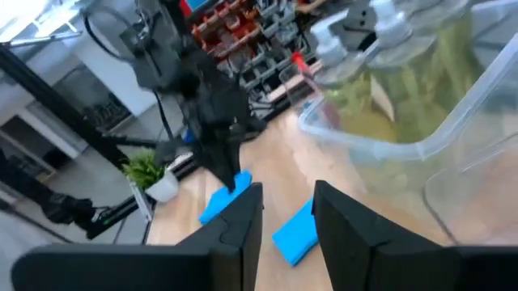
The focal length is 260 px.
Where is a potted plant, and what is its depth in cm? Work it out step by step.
Location: (155, 180)
Edges: (134, 156), (170, 199)
Size in the image = √((170 - 134)² + (199 - 156)²) = 56 px
Real size ≈ 15.1 cm
Depth = focal length × real size / size in the image = 260 × 15.1 / 56 = 70.1 cm
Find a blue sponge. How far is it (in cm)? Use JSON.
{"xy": [295, 238], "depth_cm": 38.6}
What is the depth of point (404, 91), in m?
0.257
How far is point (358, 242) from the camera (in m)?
0.065
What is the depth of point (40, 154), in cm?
487.0
